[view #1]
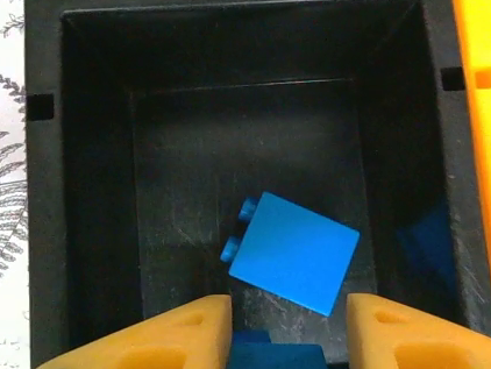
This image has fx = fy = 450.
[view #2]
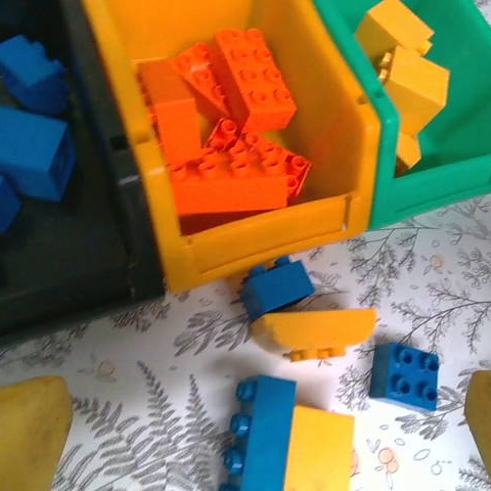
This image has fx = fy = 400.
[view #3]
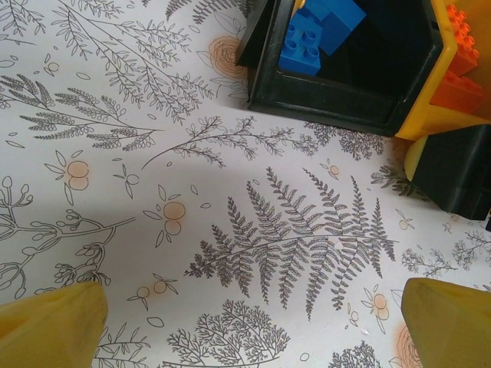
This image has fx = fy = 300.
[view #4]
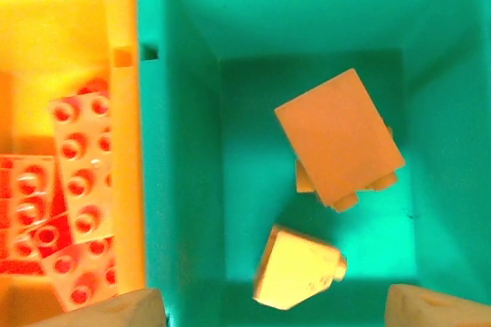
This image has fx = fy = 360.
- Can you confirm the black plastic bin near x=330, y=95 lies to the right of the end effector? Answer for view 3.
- Yes
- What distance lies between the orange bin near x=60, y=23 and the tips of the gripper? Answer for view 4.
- 13.5 centimetres
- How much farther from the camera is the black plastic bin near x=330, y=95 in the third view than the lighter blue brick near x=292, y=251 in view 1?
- 3.6 centimetres
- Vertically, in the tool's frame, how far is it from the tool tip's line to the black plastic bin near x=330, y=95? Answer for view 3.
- Up 3.9 centimetres
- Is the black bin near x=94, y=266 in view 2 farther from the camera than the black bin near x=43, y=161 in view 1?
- Yes
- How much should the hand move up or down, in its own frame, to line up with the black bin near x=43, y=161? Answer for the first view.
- Up 1.9 centimetres
